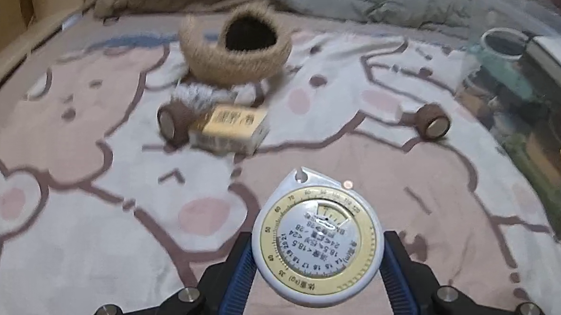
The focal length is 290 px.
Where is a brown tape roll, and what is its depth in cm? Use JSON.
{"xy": [174, 120], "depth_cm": 27.7}
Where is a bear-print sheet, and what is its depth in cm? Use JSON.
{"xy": [81, 219], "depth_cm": 19.9}
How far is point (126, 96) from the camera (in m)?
0.34
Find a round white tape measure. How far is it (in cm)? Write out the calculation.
Location: (316, 243)
Opposite edges: (266, 202), (369, 283)
Size in the image = √((369 - 266)² + (283 - 202)²) = 131 px
Real size ≈ 5.0 cm
Depth = focal length · real size / size in the image = 290 · 5.0 / 131 = 11.1 cm
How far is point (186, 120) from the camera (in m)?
0.28
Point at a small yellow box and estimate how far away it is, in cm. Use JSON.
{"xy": [230, 124], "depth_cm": 28.3}
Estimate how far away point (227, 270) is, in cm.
8.9
